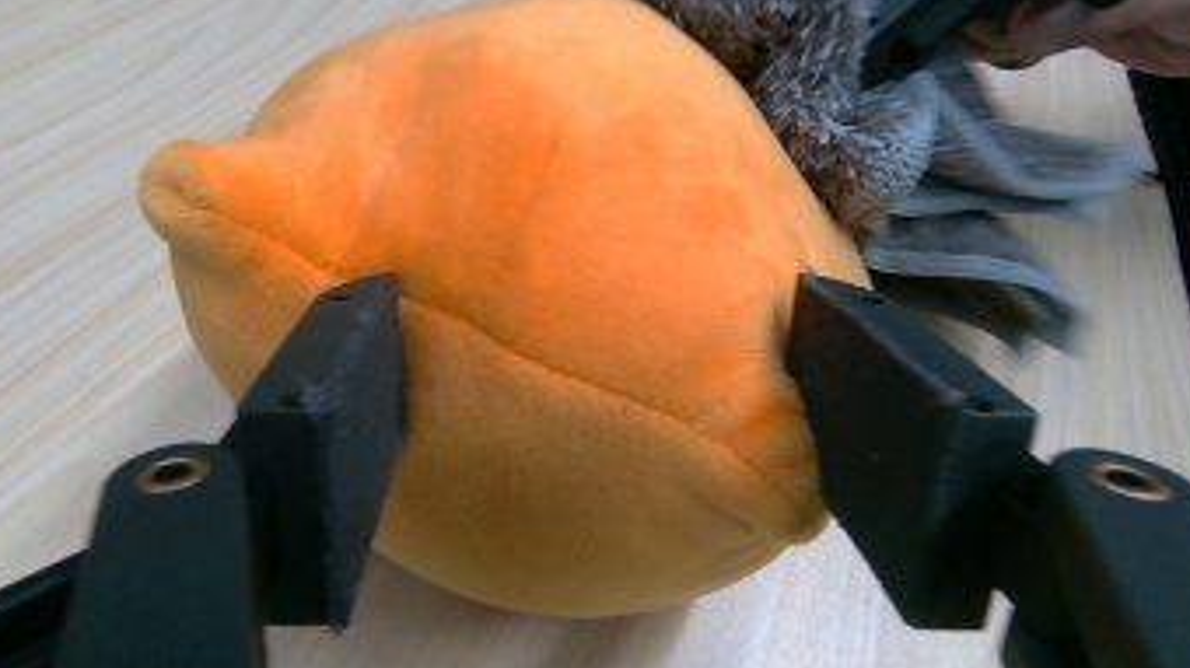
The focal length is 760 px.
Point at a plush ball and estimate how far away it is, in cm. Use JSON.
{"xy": [516, 152], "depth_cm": 9.6}
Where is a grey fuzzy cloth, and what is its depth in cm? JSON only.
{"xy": [911, 162], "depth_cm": 14.8}
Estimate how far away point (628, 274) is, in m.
0.093
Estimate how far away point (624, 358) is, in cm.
9.2
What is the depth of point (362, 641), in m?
0.153
